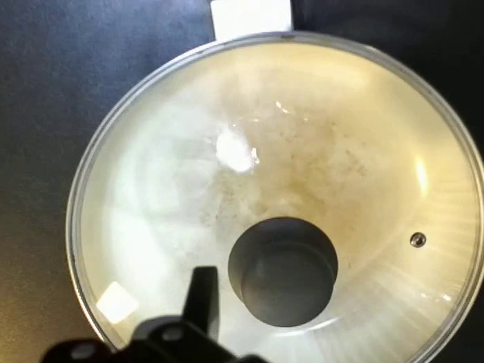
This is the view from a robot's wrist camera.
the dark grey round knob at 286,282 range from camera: 27.2 cm
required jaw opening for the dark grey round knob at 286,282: 6.0 cm
